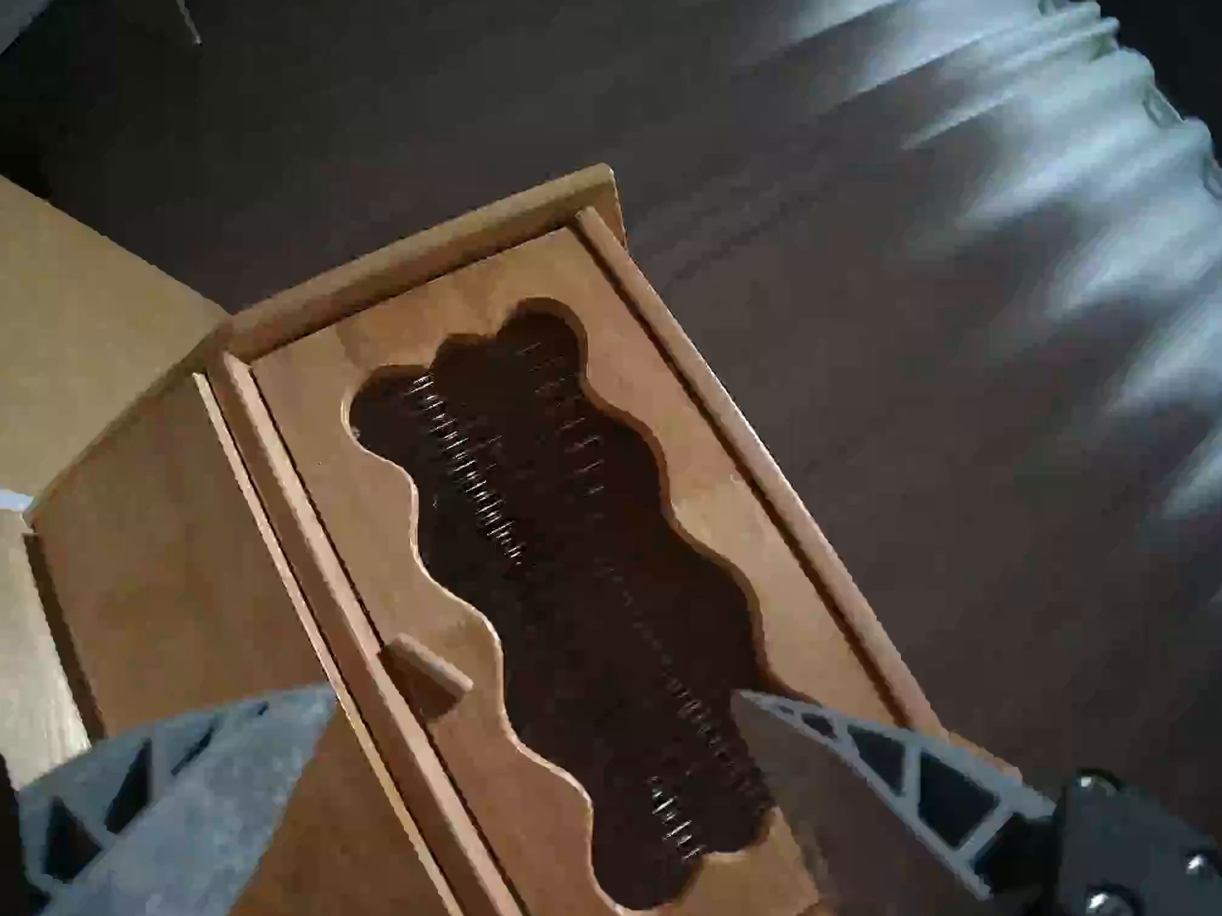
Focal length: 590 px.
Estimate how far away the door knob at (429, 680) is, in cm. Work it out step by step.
True span ≈ 4.1 cm
Edge pixels: (395, 636), (451, 709)
Span in pixels = √((451 − 395)² + (709 − 636)²) = 92 px
Depth = focal length × true span / span in pixels = 590 × 4.1 / 92 = 26.3 cm
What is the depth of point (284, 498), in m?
0.270
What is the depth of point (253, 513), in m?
0.266
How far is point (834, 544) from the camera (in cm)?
107.8
